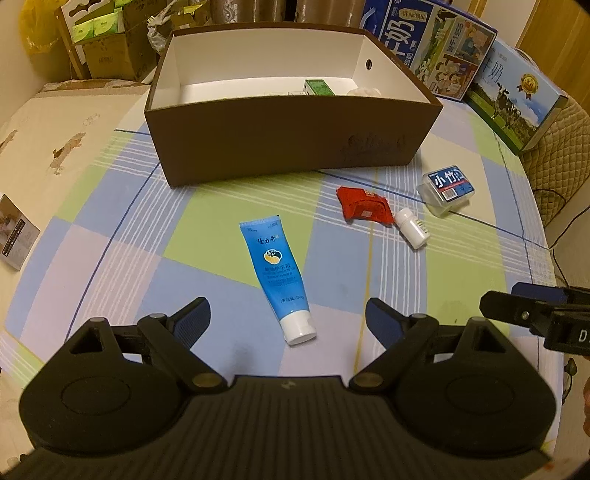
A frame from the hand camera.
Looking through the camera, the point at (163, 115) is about twenty-two centimetres away.
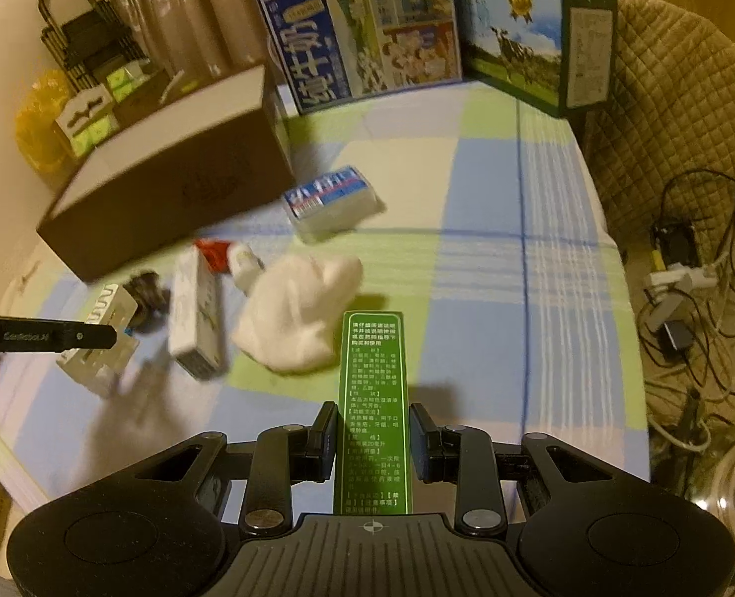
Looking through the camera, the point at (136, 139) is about fifty-one centimetres away.
